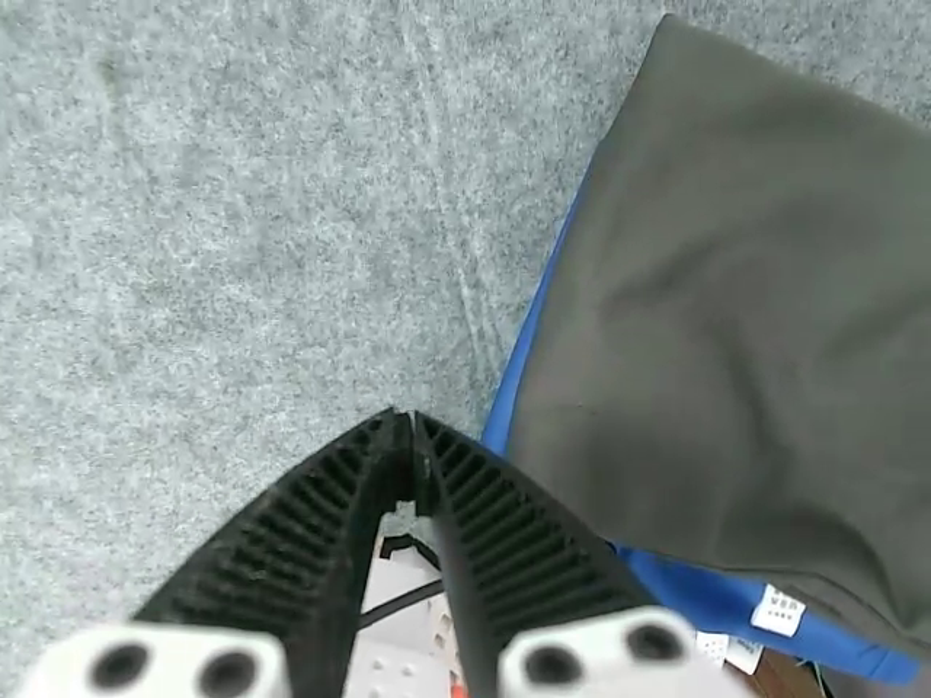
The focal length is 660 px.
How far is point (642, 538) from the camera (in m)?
0.193
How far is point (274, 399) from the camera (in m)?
0.245
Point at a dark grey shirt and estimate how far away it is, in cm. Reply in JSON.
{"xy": [728, 322], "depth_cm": 19.1}
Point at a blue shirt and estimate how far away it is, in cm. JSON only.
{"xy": [698, 583], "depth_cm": 21.9}
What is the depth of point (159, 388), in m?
0.244
